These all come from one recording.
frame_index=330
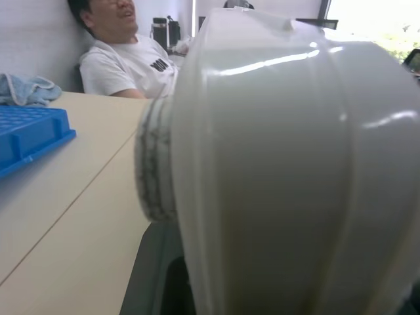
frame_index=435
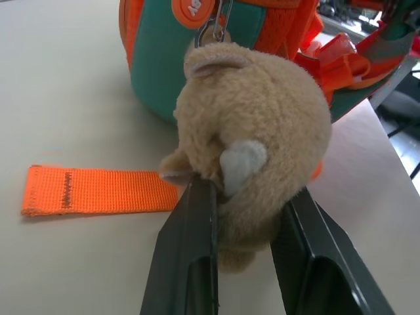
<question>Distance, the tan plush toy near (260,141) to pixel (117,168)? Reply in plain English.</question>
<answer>It comes to 105 mm.</answer>
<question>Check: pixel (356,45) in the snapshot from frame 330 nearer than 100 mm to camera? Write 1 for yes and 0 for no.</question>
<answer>1</answer>
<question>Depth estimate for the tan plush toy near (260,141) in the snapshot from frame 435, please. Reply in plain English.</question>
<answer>Its depth is about 69 mm.</answer>
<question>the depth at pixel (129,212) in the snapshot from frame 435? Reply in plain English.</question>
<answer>133 mm or so.</answer>
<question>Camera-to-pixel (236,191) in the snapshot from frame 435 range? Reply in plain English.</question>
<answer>Roughly 70 mm from the viewpoint.</answer>
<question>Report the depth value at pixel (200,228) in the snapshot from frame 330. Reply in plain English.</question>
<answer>Roughly 67 mm.</answer>
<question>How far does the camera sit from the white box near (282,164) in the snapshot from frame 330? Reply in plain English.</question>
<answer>It's roughly 62 mm from the lens.</answer>
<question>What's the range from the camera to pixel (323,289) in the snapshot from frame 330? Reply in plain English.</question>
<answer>Depth: 69 mm.</answer>
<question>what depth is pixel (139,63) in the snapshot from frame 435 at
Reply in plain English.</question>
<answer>Depth: 146 mm.</answer>
